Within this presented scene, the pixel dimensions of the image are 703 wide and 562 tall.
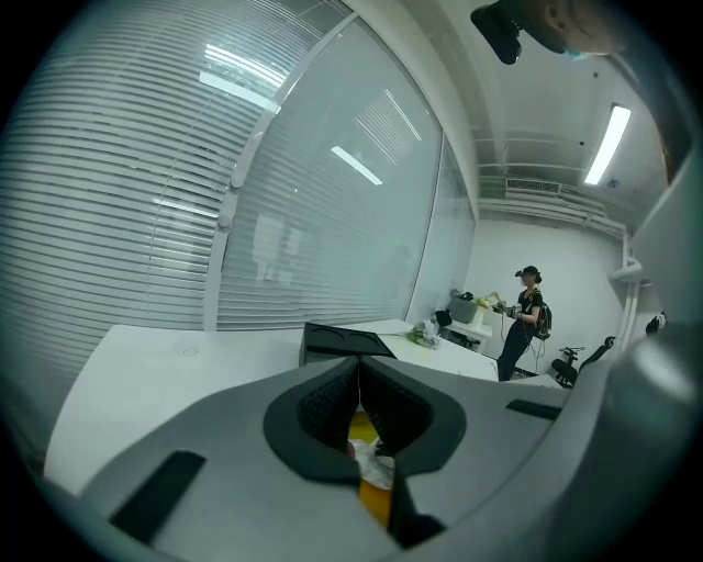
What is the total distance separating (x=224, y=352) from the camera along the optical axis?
0.932 ft

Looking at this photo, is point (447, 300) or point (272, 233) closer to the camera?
point (272, 233)

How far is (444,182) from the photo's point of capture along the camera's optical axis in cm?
113.3

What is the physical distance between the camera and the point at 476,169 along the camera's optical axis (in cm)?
191.4

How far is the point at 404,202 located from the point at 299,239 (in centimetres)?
61.3

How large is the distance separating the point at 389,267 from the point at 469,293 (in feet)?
7.850

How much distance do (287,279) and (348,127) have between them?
1.915 feet

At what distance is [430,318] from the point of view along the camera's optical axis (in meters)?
1.551

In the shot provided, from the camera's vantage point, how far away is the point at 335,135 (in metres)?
0.457

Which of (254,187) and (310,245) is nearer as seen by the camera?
(254,187)

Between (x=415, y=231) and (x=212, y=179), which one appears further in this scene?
(x=415, y=231)

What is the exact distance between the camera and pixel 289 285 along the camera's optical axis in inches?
19.22

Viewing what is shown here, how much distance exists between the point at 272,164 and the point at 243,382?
50.9cm

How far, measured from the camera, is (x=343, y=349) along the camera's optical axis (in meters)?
0.323

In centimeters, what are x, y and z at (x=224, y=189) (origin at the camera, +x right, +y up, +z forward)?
(-30.4, 21.3, 30.4)

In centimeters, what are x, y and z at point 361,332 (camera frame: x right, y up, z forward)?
(2.3, -14.1, 43.2)

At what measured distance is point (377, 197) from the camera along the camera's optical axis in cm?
66.2
